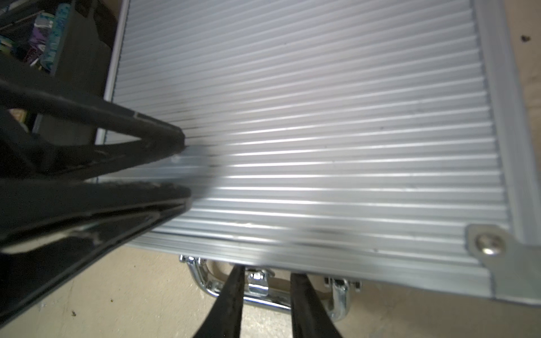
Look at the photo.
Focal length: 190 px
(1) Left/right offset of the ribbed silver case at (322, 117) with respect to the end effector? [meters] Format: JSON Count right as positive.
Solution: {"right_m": 0.025}
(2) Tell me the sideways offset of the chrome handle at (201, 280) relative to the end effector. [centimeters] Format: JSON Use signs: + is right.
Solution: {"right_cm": -5.4}
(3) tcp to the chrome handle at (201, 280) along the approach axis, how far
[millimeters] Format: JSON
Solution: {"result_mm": 37}
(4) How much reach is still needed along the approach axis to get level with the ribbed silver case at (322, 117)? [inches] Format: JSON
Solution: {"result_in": 1.1}
